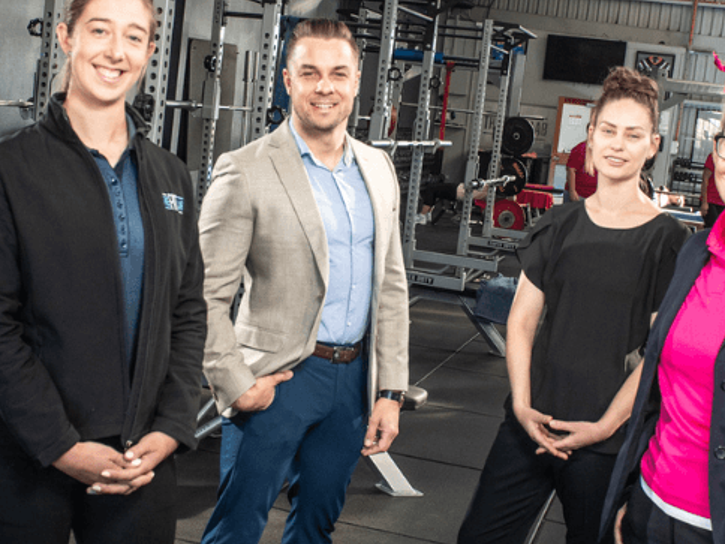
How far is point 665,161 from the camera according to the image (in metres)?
14.4

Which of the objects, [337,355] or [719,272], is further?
[337,355]

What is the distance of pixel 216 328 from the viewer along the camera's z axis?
1896 mm

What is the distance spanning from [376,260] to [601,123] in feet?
1.87

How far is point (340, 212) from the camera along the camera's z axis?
202 cm

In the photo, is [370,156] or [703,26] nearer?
[370,156]

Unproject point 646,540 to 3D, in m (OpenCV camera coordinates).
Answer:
(0.47, 0.44, 1.50)

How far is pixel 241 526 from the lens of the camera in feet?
6.40

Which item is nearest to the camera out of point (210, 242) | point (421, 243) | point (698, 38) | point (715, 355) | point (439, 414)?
point (715, 355)

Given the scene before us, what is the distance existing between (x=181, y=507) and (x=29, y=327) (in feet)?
6.61

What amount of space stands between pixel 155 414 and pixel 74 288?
0.28 meters

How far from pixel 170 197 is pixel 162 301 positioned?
18 cm

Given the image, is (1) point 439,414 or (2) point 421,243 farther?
(2) point 421,243

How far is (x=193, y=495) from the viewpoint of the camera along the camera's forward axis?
3.47 meters

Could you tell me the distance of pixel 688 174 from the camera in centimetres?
1446

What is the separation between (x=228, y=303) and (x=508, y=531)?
753 mm

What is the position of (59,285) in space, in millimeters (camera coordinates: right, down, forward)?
(-455, 20, 1407)

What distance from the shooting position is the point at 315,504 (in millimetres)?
2043

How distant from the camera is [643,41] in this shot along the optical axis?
53.2 ft

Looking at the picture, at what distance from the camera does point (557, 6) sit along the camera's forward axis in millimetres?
16641

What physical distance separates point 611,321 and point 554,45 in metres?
15.4

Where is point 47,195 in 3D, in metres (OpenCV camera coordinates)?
(-0.47, -0.11, 1.40)

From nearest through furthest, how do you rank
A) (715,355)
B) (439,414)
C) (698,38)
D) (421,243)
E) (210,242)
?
(715,355)
(210,242)
(439,414)
(421,243)
(698,38)
